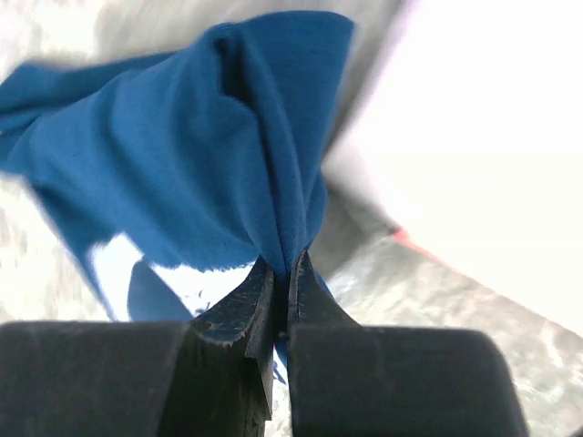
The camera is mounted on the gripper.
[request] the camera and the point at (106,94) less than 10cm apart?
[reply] No.
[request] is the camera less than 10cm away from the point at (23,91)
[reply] No.
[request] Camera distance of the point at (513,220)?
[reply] ~18.8cm.
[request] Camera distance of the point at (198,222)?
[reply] ~17.3cm.
